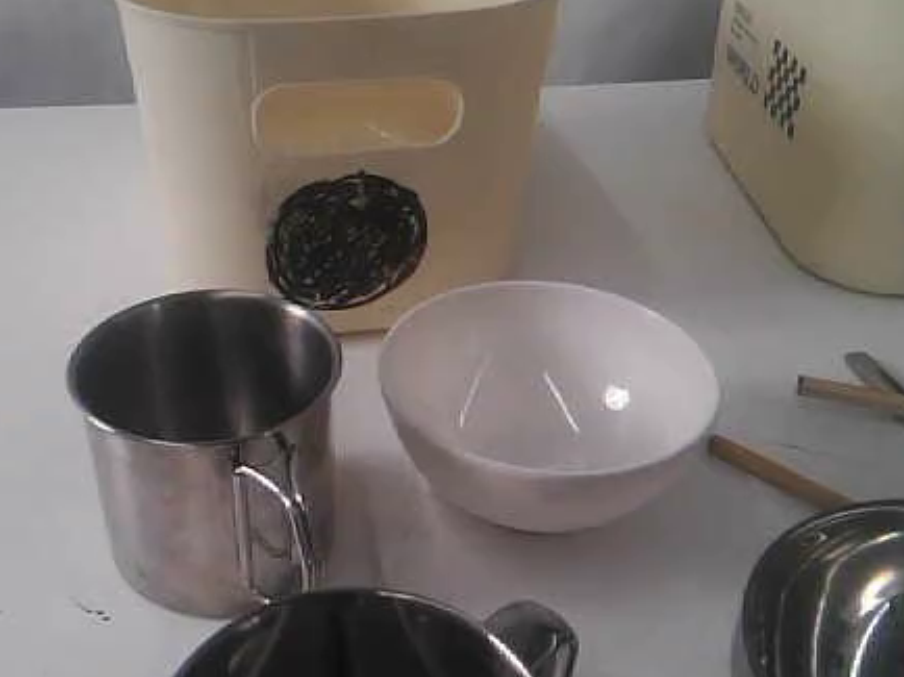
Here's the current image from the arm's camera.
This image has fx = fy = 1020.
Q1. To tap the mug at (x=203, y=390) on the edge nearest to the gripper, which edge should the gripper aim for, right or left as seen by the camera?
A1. right

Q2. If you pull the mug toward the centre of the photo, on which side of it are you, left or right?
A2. right

